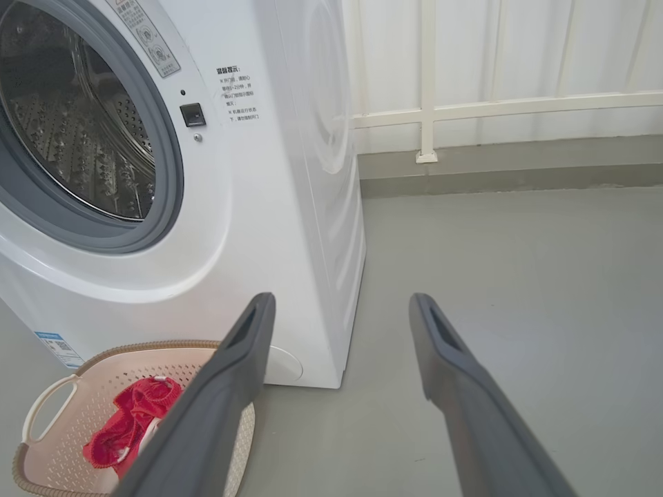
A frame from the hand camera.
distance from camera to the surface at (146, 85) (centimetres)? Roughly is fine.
Estimated at 32 cm.

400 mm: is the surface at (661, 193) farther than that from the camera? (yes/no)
Yes.

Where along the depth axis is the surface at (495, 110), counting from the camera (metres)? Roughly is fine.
About 0.95 m.

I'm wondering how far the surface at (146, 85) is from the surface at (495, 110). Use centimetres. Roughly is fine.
Approximately 94 cm.

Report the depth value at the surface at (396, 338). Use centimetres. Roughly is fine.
Around 61 cm.

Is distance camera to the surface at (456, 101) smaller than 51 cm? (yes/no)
No.

